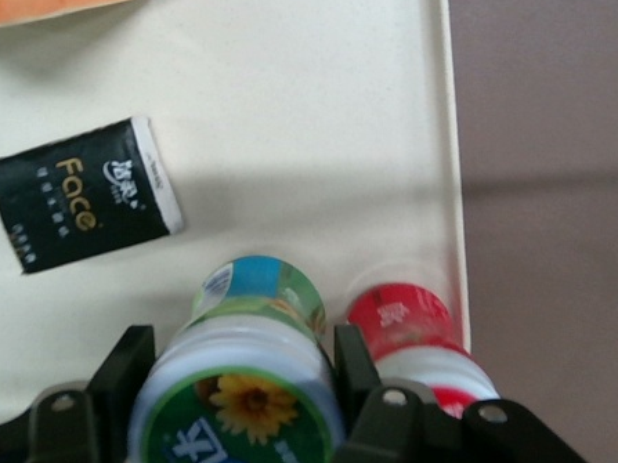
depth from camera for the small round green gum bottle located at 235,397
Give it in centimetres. Approximately 12.3 cm
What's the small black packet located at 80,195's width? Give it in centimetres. Approximately 7.3 cm
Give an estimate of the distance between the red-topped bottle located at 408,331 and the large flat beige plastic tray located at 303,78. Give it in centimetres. Approximately 11.8 cm
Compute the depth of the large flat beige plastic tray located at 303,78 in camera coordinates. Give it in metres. Approximately 0.245 m
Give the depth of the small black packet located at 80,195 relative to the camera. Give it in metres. Approximately 0.234 m
